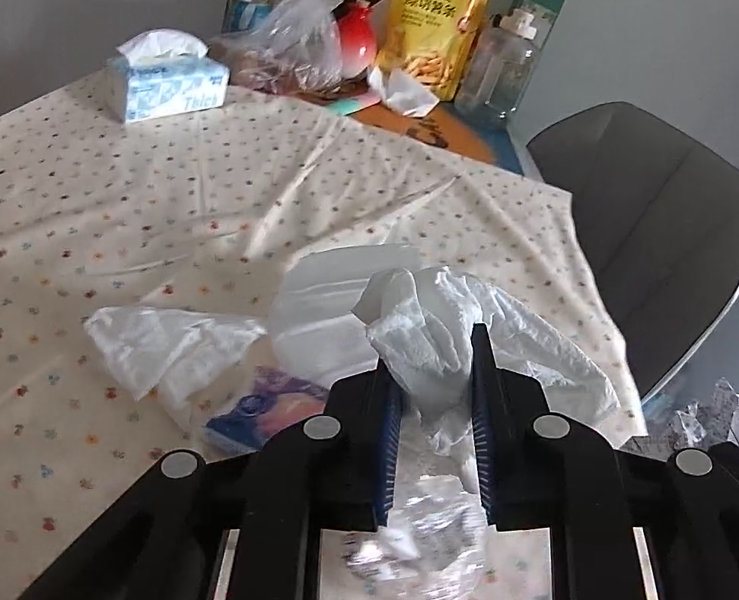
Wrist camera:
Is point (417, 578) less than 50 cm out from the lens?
Yes
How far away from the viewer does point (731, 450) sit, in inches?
About 5.3 in
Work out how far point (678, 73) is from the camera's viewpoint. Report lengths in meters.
About 0.854 m
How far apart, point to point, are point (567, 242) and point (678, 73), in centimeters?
About 76.4 cm
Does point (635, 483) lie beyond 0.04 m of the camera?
Yes
